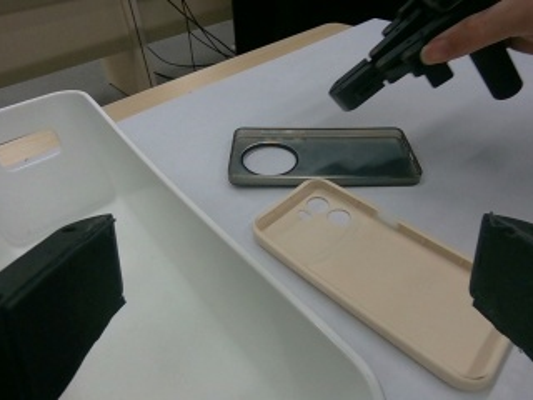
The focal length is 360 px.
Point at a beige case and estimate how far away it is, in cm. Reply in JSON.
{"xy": [392, 275], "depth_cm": 23.8}
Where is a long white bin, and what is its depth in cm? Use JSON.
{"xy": [210, 337], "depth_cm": 21.0}
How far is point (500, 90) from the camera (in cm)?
28.5
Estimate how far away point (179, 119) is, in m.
0.410
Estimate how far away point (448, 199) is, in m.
0.292
